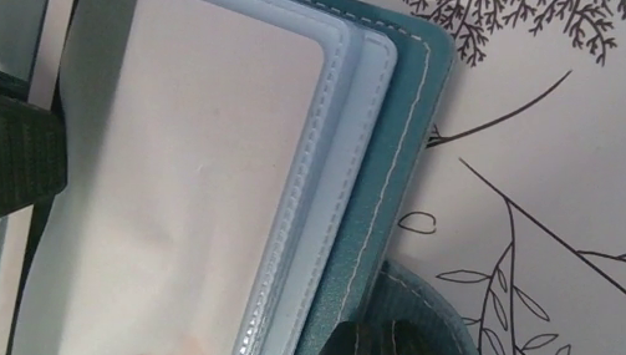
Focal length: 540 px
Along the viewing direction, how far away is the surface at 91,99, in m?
~0.109 meters
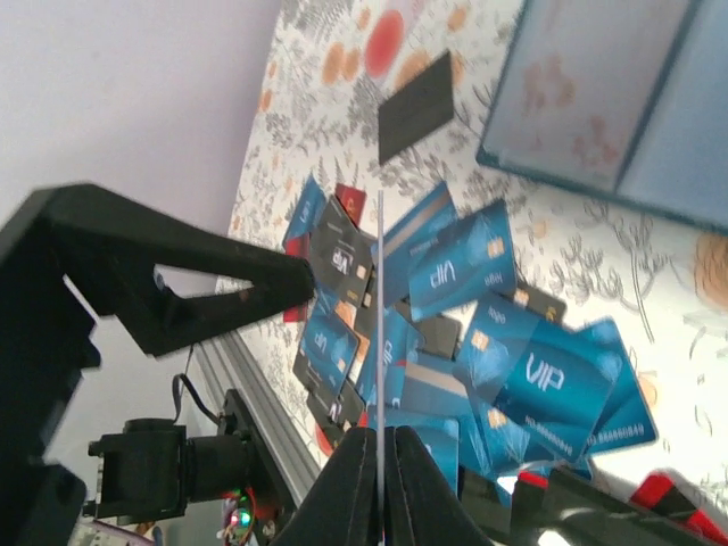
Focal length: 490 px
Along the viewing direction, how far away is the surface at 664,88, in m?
~0.192 meters
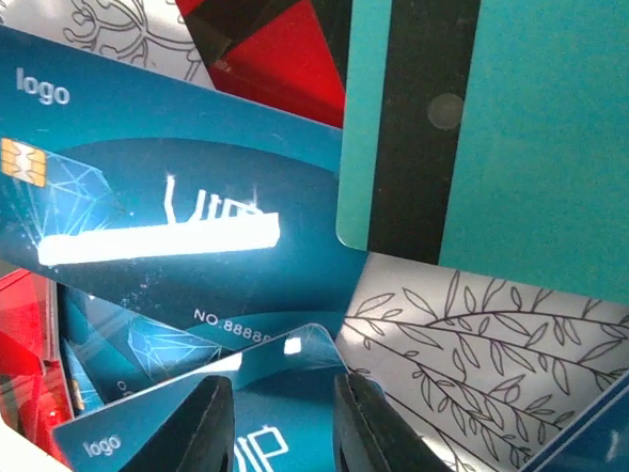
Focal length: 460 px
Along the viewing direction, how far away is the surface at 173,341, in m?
~0.111 meters
